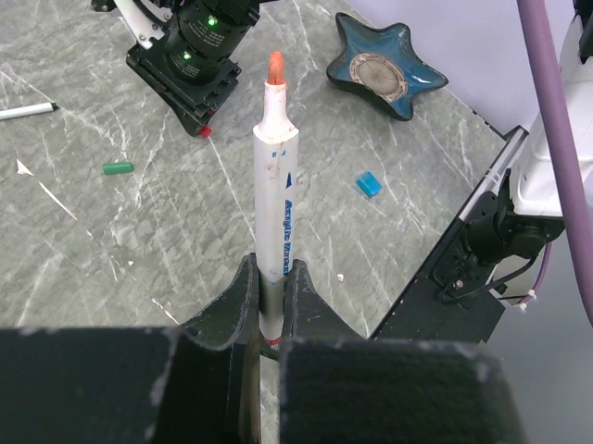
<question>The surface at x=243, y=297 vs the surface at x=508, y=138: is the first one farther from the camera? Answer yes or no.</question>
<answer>No</answer>
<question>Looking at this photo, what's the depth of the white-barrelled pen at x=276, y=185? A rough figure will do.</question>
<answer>101 mm</answer>
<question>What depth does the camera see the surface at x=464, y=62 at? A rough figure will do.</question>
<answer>657 mm</answer>
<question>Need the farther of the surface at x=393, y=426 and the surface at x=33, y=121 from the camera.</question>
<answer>The surface at x=33, y=121</answer>
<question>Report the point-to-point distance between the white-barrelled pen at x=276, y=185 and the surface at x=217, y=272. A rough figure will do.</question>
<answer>330 mm</answer>
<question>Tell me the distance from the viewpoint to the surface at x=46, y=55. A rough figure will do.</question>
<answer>460 mm</answer>
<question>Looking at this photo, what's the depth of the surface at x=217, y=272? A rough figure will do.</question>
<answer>414 mm</answer>
